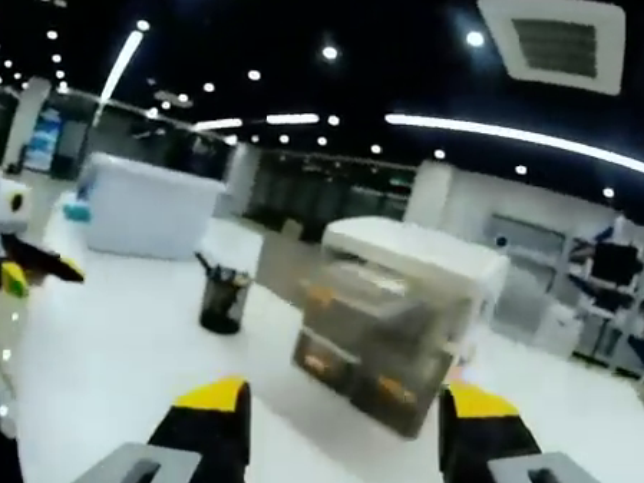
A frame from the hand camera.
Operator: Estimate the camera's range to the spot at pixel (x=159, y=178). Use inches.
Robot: 27.5
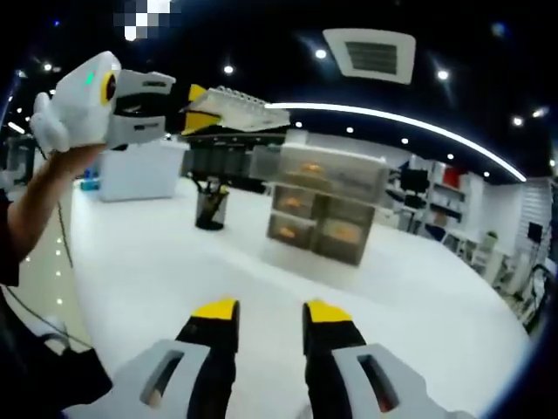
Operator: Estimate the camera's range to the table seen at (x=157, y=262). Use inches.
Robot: 9.9
